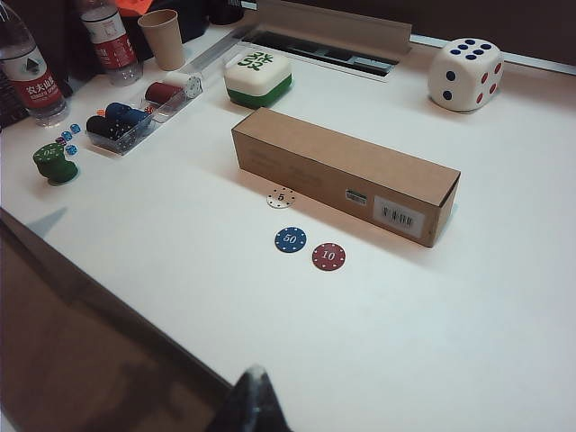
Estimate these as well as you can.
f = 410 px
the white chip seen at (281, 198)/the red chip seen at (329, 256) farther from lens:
The white chip
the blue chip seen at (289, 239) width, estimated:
3.9cm
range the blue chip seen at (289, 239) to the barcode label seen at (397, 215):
13.0cm
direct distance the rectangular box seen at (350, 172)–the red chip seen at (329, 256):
10.1cm
